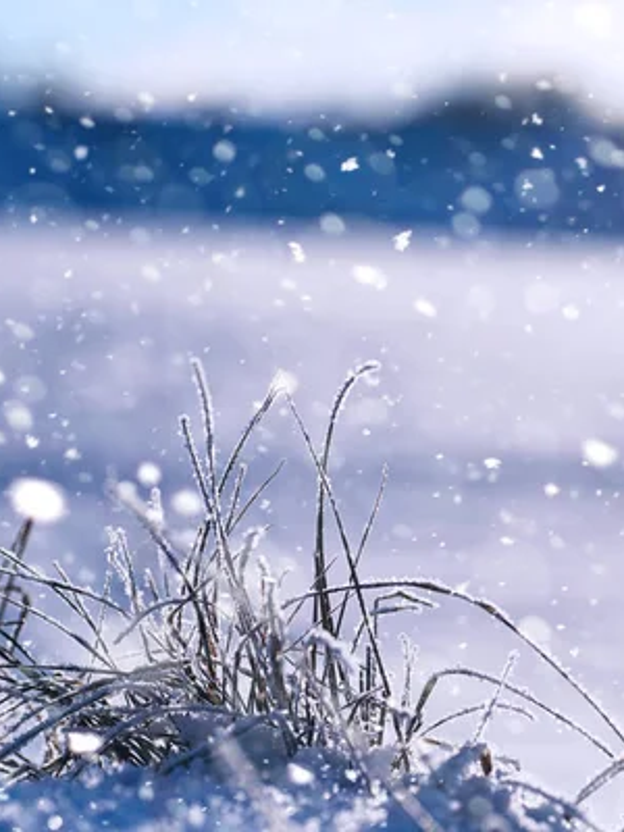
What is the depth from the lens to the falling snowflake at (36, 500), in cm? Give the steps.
Opposite edges: (9, 499), (66, 499)
Actual size parallel to the image plane ≈ 18.7 cm
Size in the image = 66 - 9 = 57 px
Focal length ≈ 1510 px
Distance from the camera = focal length × actual size / size in the image = 1510 × 18.7 / 57 = 495.4 cm
